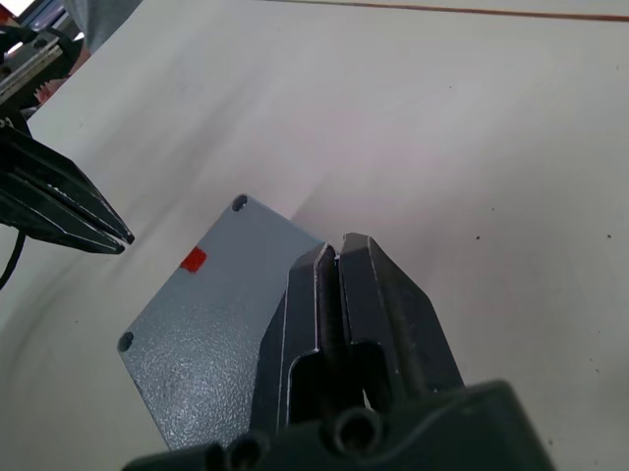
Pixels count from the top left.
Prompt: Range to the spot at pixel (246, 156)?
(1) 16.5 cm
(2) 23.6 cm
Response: 2

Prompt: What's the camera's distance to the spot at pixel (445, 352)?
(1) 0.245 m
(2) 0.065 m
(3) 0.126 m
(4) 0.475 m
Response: 2

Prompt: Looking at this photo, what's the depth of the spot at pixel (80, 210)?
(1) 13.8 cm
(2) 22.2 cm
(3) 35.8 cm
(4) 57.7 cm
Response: 1

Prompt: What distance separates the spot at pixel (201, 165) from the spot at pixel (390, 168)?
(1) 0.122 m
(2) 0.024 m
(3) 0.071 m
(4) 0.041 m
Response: 1

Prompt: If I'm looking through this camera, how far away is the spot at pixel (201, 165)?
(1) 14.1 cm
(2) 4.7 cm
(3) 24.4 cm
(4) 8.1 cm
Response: 3

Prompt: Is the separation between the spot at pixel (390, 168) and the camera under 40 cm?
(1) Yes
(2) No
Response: 1

